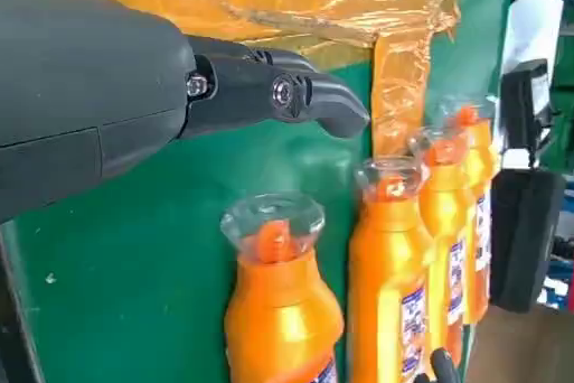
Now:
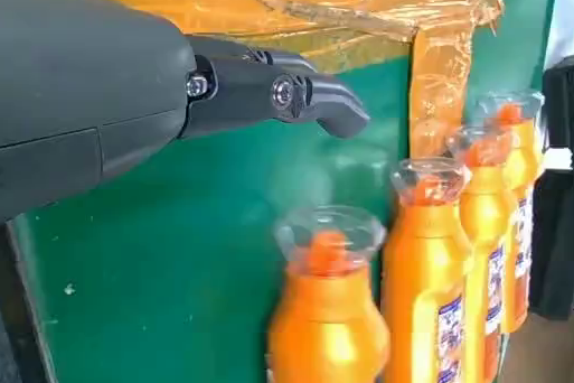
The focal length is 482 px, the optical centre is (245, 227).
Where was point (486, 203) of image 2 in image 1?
[445, 199]
